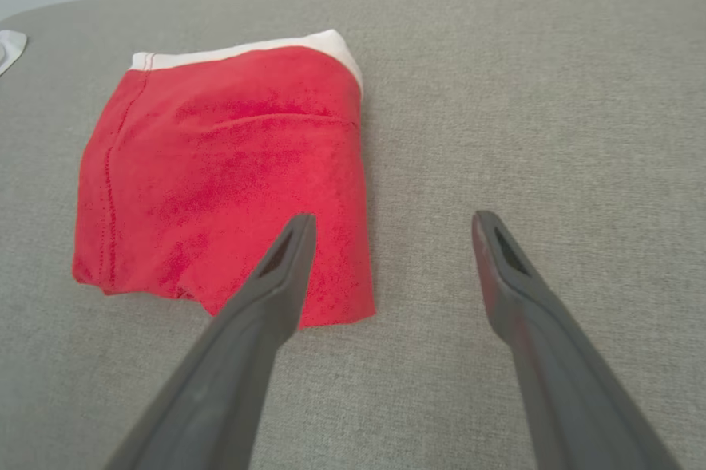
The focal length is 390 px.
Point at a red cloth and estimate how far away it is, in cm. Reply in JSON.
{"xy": [223, 153], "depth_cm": 19.9}
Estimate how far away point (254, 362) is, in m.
0.07
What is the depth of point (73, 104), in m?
0.32
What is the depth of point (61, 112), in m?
0.32
